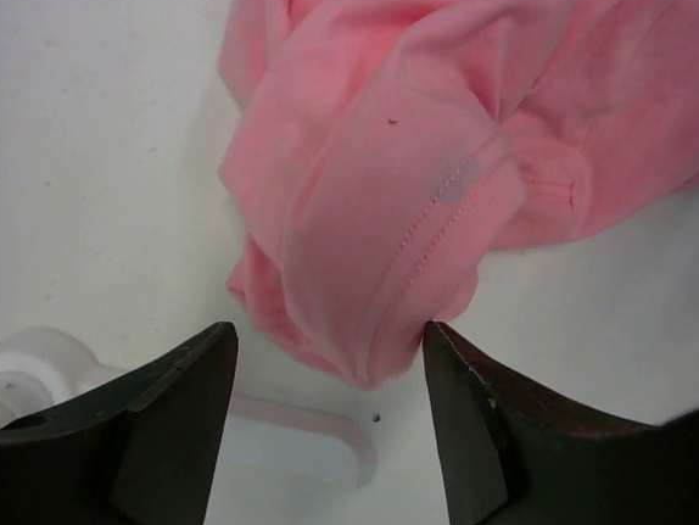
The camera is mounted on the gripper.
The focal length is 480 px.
Report the depth value at the point at (35, 301).
(A) 24.7 centimetres
(B) 44.5 centimetres
(C) 7.6 centimetres
(D) 13.7 centimetres
-> (A) 24.7 centimetres
distance from camera to the point at (551, 210)?
(A) 56.5 centimetres
(B) 21.1 centimetres
(C) 34.6 centimetres
-> (B) 21.1 centimetres
Please determine how far apart the point at (563, 55) and the point at (551, 210) are.
(A) 6.3 centimetres
(B) 9.3 centimetres
-> (A) 6.3 centimetres
